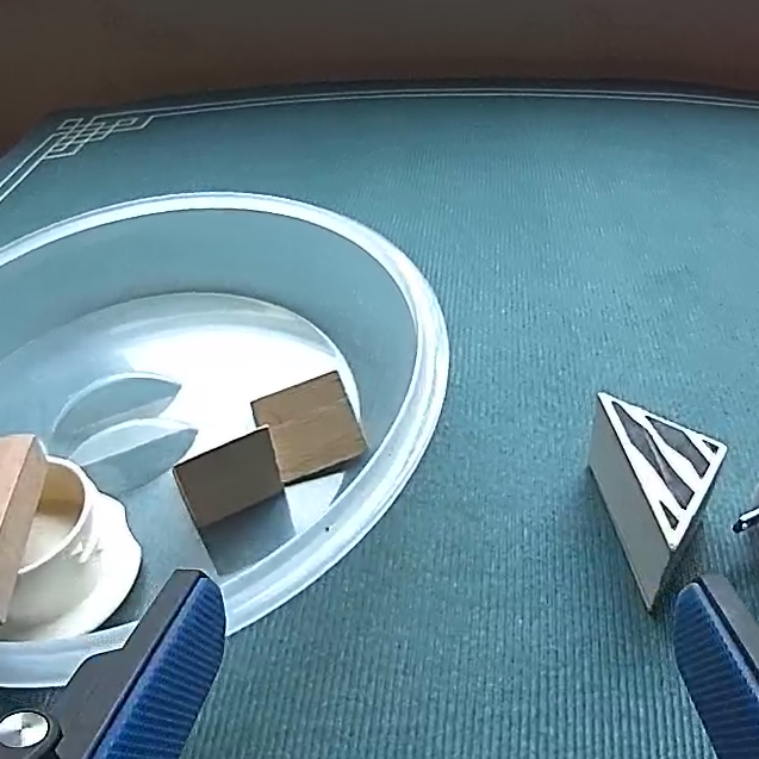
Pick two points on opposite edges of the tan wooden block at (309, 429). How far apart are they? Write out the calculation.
Actual size ≈ 2.8 cm
Opposite edges: (292, 386), (327, 472)
Size in pixels = √((327 − 292)² + (472 − 386)²) = 93 px
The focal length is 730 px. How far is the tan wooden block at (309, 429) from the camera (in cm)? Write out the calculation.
Depth = focal length × actual size ÷ size in pixels = 730 × 2.8 ÷ 93 = 22.0 cm
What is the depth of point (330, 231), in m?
0.27
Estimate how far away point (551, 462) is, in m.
0.22
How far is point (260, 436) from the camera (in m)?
0.20
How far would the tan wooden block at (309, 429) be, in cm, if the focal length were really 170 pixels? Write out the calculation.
Depth = focal length × actual size ÷ size in pixels = 170 × 2.8 ÷ 93 = 5.1 cm
